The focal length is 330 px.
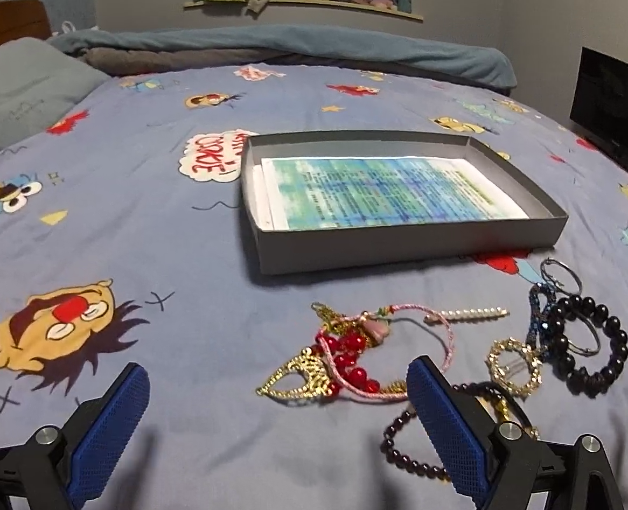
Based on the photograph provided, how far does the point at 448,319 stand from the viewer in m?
0.198

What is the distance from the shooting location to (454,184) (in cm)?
35.2

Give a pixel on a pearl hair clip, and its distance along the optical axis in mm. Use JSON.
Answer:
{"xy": [473, 314], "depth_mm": 198}

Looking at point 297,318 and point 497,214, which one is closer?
point 297,318

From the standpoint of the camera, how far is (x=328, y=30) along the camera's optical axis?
100.4cm

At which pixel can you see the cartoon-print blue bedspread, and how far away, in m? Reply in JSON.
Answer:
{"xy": [91, 219], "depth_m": 0.257}

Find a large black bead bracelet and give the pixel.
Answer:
(589,343)

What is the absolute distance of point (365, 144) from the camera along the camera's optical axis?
0.375 metres

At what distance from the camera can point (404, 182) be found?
34.3 centimetres

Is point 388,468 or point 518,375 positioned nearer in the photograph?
point 388,468

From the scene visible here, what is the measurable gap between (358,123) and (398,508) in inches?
20.39

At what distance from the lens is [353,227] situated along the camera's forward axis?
0.682ft

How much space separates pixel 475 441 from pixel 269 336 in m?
0.136

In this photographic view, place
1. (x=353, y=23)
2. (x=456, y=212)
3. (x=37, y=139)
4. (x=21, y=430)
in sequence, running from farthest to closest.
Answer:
(x=353, y=23)
(x=37, y=139)
(x=456, y=212)
(x=21, y=430)

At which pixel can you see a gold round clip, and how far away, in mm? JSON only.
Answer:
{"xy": [515, 360], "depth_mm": 170}

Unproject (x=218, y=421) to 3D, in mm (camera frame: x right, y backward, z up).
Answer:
(-43, -135, -77)

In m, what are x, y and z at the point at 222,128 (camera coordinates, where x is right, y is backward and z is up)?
(-0.130, -0.452, 0.188)

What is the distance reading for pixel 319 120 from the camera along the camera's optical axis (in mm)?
513

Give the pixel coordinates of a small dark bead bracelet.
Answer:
[414, 448]

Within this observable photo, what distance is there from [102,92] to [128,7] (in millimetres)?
1643

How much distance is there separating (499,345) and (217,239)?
215mm

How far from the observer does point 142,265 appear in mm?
220

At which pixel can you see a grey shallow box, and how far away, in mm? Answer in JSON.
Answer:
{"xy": [409, 246], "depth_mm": 227}
